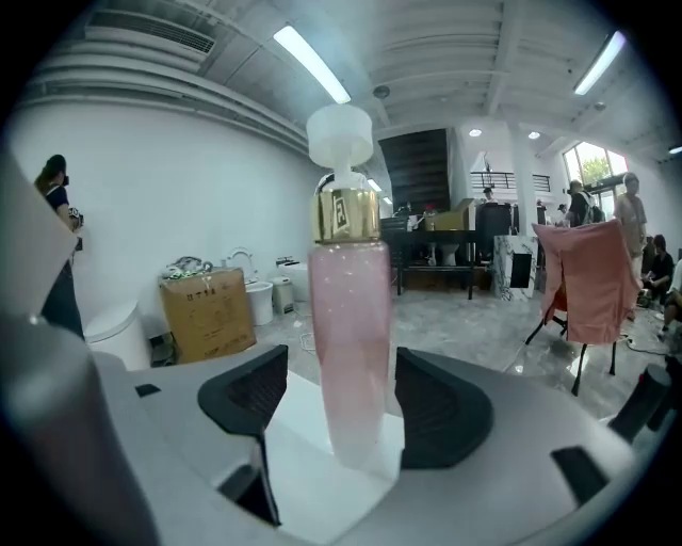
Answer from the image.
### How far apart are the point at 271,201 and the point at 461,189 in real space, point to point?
around 328 cm

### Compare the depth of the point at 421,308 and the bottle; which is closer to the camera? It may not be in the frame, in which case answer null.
the bottle

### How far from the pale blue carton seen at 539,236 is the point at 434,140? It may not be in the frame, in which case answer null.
null

